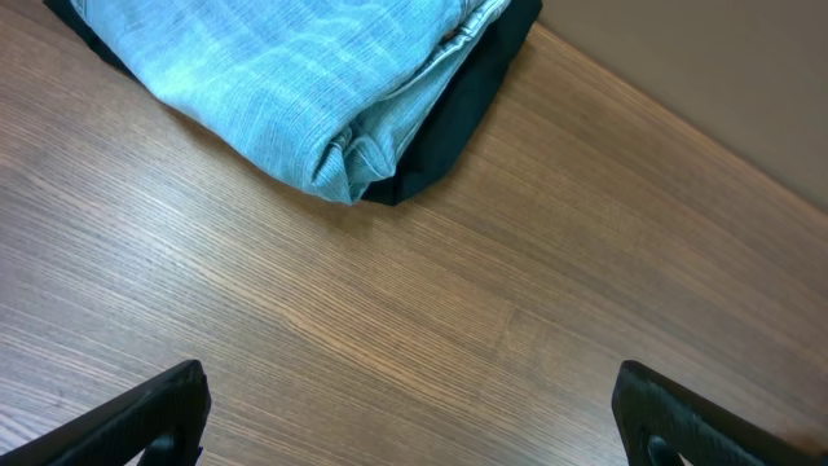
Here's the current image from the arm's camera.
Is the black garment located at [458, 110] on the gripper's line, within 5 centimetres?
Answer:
yep
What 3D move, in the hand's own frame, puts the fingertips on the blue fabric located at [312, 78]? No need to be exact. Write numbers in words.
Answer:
six centimetres left, then five centimetres up, then twenty centimetres forward
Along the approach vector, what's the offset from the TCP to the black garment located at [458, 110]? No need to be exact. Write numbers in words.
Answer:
twenty-eight centimetres
